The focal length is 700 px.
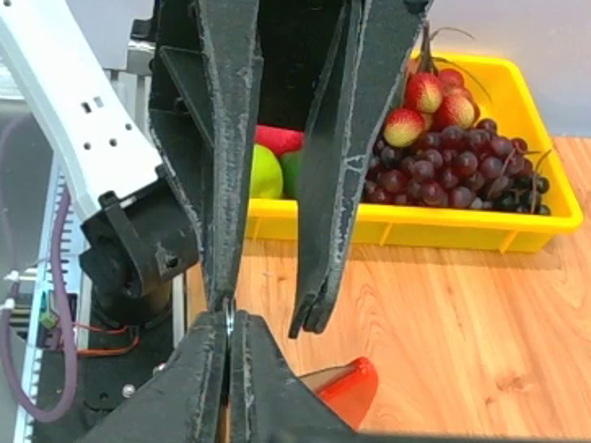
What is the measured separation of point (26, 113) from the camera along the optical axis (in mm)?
715

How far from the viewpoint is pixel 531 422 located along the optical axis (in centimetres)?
60.1

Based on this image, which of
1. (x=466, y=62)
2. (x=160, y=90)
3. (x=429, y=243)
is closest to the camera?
(x=160, y=90)

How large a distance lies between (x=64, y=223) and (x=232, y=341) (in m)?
0.548

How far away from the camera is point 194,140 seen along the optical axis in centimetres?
19.6

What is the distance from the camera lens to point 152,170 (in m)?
0.490

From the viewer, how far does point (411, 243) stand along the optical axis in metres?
0.692

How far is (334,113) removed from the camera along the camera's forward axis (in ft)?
0.553

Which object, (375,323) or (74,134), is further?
(375,323)

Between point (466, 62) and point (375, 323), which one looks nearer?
point (375, 323)

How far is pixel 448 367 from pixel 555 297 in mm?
151

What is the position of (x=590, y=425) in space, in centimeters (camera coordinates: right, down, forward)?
(24.9, 17.4, 61.2)

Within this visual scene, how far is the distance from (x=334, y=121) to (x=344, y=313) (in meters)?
0.479

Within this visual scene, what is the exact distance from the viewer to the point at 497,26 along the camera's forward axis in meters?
0.799

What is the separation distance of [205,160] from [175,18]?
0.039m

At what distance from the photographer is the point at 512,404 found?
2.001ft

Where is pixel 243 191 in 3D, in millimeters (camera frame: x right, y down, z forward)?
(-12, -7, 156)

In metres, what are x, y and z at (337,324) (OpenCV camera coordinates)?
(0.036, 0.092, 0.625)

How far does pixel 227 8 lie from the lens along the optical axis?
15.5 cm

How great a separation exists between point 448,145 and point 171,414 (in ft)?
2.009

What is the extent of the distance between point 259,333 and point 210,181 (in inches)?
2.57

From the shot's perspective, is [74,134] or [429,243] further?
[429,243]

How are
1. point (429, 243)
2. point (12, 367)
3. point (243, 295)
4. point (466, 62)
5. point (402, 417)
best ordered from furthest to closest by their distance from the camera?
point (466, 62) > point (429, 243) > point (243, 295) > point (402, 417) > point (12, 367)
